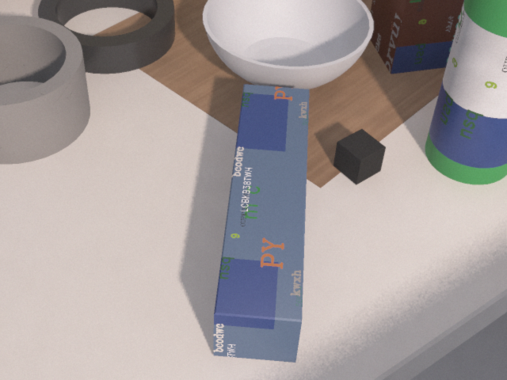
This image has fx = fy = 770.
<question>depth from camera for the block @ (359,156)
Use m. Round it. Tell me briefly.</question>
<answer>The depth is 0.48 m.</answer>
<question>Where along the depth axis is the bowl @ (288,39), counting from the camera? Use m. Round it. Tell me briefly.</question>
<answer>0.60 m or so.</answer>
<question>For this image, determine the depth of the box @ (264,229). Use m. Round it. Tell me briefly.</question>
<answer>Maybe 0.41 m.</answer>
<question>Which has the lower depth value, the spot at (500,12) or the spot at (435,23)? Tell me briefly.</question>
<answer>Pretty sure it's the spot at (500,12).</answer>
<question>Let me know how far beyond the spot at (216,302) the spot at (453,6) sits along the viewing direction. Use m. Round it. Tell me briefly.</question>
<answer>Roughly 0.17 m farther from the camera.</answer>
<question>So how far is the block @ (359,156) from the spot at (300,210)? Use m. Round it. Tell me briefly.</question>
<answer>Close to 0.08 m.</answer>
<question>Estimate the true distance between the bowl @ (288,39) and the box @ (264,229). Use m. Round it. Tell me briefly.</question>
<answer>Approximately 0.23 m.</answer>
<question>Distance from the spot at (414,272) to the spot at (453,6)? Use m. Round it. Tell me briefly.</question>
<answer>Just about 0.21 m.</answer>
